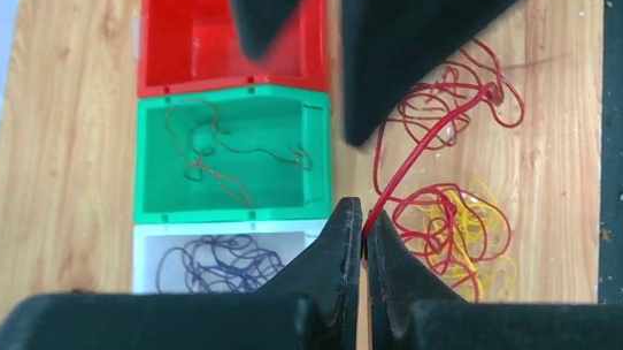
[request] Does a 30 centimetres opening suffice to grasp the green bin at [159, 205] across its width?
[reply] Yep.
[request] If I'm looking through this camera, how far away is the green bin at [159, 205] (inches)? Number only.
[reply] 19.1
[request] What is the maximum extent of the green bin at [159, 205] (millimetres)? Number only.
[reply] 184
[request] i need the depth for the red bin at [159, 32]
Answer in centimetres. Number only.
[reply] 50.7
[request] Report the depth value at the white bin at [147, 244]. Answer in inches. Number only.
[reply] 18.2
